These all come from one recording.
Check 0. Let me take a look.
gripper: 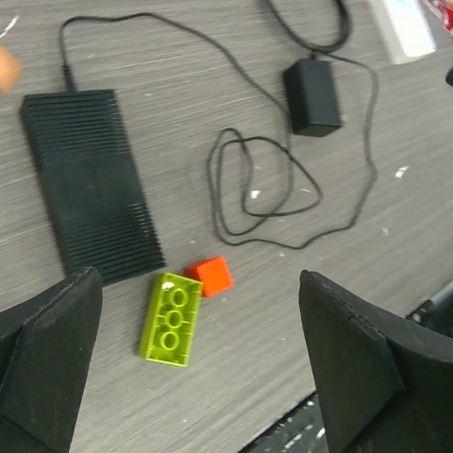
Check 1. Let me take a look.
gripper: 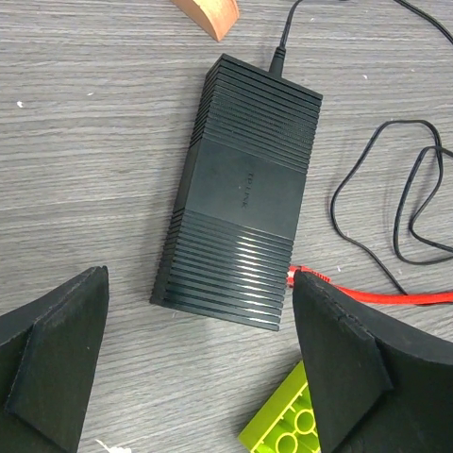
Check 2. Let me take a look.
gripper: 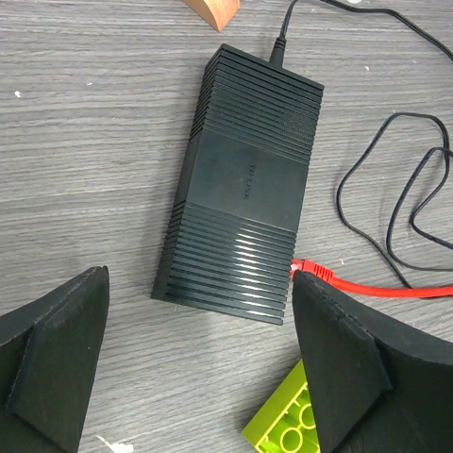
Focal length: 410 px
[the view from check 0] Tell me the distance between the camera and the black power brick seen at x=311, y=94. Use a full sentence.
The camera sees the black power brick seen at x=311, y=94 at a depth of 40 cm.
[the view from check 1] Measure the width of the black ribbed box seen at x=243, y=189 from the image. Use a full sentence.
The width of the black ribbed box seen at x=243, y=189 is 7 cm.
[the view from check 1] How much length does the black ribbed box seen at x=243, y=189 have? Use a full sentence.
Along its longest axis, the black ribbed box seen at x=243, y=189 measures 14 cm.
